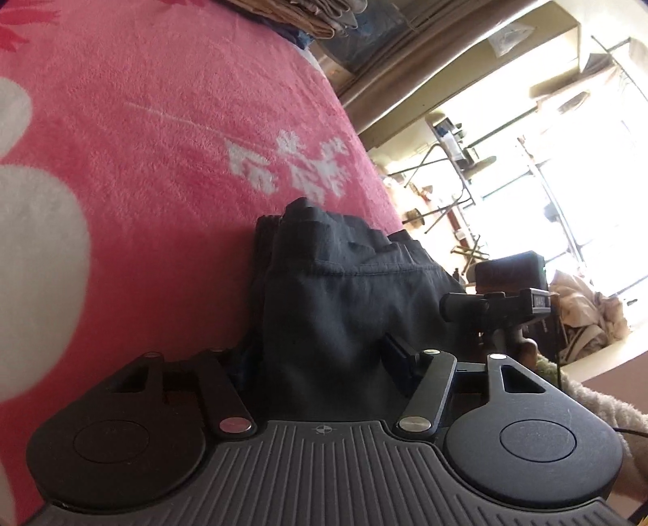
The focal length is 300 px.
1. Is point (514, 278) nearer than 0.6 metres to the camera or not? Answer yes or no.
Yes
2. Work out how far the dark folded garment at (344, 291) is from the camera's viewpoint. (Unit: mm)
It's about 133 millimetres away.
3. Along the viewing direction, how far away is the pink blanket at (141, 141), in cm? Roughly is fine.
Its depth is about 15 centimetres.
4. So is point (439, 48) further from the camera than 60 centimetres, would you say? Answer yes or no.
Yes
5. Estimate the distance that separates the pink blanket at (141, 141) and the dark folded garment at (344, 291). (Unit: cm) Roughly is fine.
They're about 15 centimetres apart.
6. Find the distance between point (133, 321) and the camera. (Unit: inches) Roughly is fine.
Approximately 4 inches.
